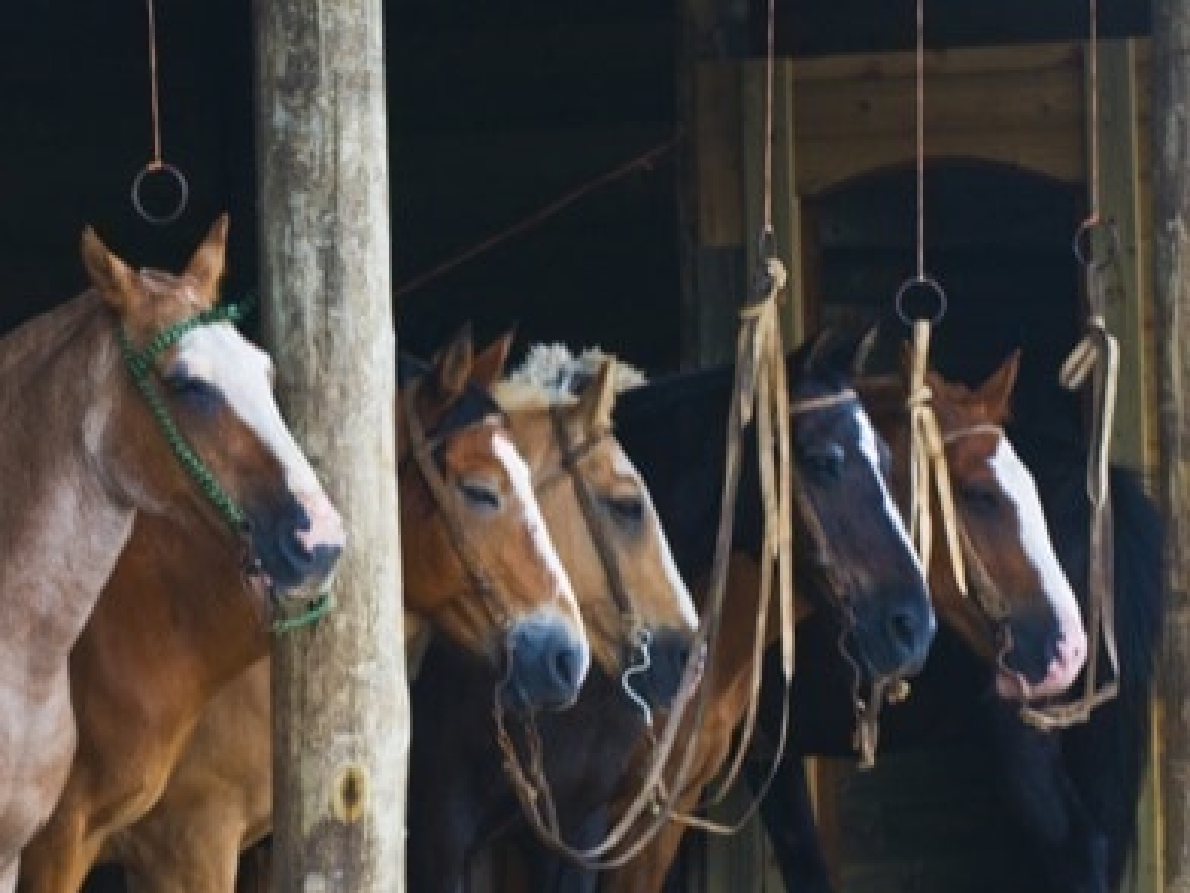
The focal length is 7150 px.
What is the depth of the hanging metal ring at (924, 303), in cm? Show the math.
Edges: (893, 301), (948, 300)
Actual size ≈ 22.0 cm
Size in the image = √((948 − 893)² + (301 − 300)²) = 55 px
Depth = focal length × actual size / size in the image = 7150 × 22.0 / 55 = 2860.0 cm
